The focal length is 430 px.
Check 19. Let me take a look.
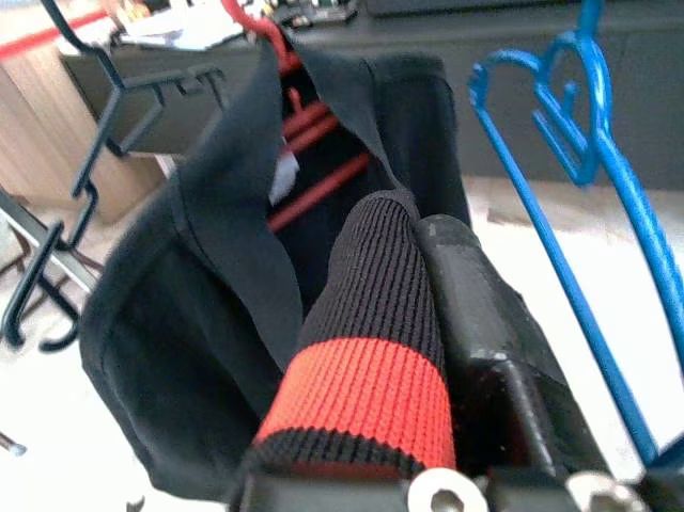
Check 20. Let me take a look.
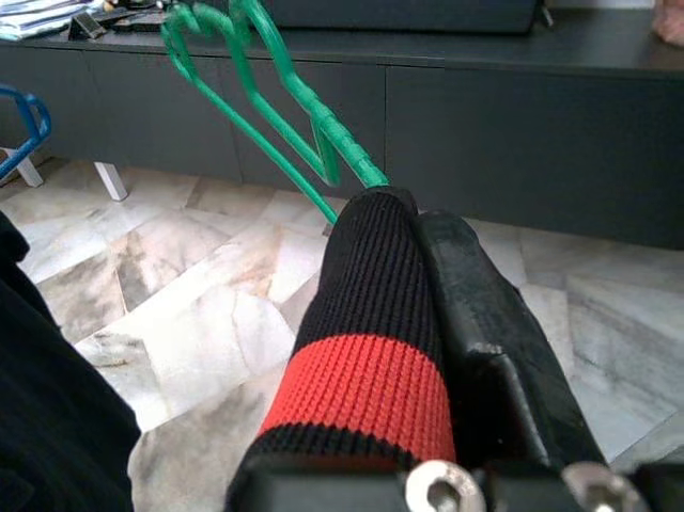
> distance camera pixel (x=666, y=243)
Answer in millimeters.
The camera is 833 mm from pixel (x=666, y=243).
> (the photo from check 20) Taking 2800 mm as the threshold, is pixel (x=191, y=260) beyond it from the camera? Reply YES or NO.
NO
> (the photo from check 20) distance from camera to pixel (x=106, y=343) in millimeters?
The camera is 1021 mm from pixel (x=106, y=343).
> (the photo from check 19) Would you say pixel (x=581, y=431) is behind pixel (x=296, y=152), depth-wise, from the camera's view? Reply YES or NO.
NO
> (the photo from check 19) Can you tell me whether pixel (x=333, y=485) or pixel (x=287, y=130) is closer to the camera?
Pixel (x=333, y=485) is nearer the lens.
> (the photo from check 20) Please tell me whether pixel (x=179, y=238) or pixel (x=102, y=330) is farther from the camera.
Pixel (x=179, y=238) sits farther back.
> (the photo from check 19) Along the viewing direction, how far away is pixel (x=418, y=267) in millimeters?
Depth: 71 mm.
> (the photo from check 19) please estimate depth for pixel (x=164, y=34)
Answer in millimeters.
Close to 1133 mm.
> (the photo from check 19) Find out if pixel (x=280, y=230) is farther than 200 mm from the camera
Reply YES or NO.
YES
